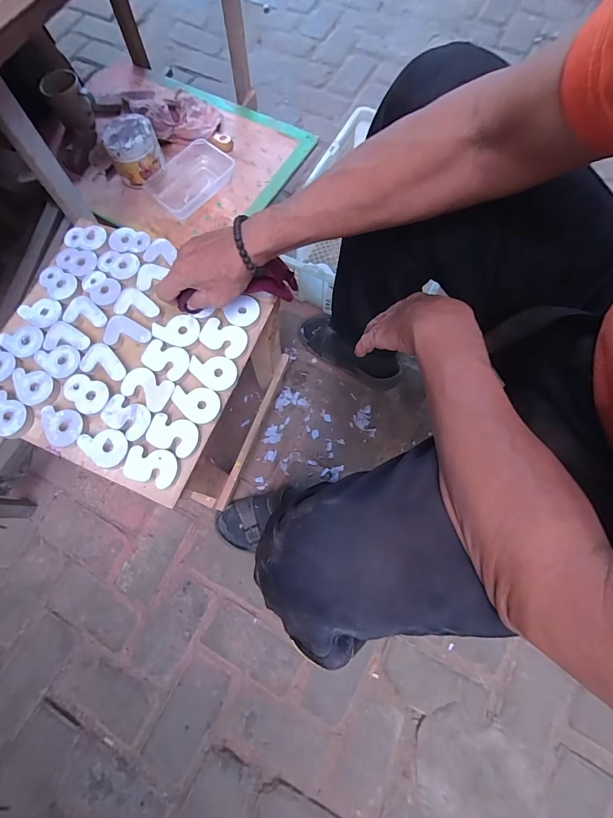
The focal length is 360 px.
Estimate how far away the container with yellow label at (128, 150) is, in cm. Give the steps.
Opposite edges: (110, 119), (144, 184)
Real size ≈ 14.9 cm
Size in the image = √((144 - 110)² + (184 - 119)²) = 73 px
Distance = focal length · real size / size in the image = 360 · 14.9 / 73 = 73.5 cm
